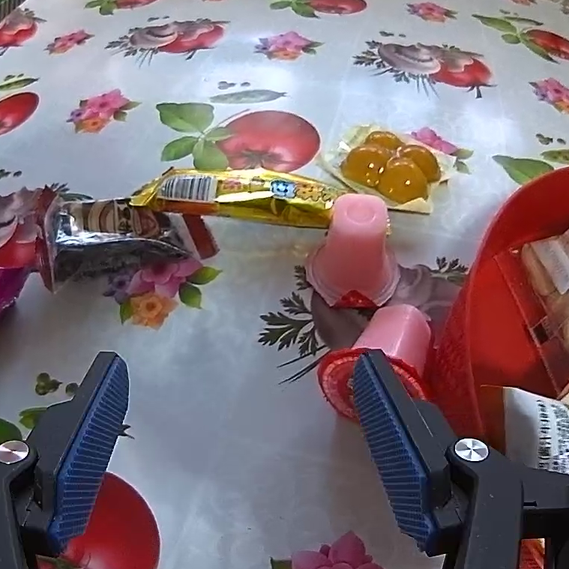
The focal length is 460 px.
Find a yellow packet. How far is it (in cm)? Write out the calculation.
Position in the image: (249, 194)
Endpoints: (235, 217), (241, 170)
Size in pixels = sqrt((241 - 235)**2 + (217 - 170)**2) = 47 px
Real size ~ 2.5 cm
Depth = focal length * real size / size in pixels = 460 * 2.5 / 47 = 24.5 cm
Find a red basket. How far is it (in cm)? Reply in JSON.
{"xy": [486, 346], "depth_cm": 18.0}
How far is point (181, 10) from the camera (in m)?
0.458
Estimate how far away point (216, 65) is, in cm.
37.0
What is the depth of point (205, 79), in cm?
35.6
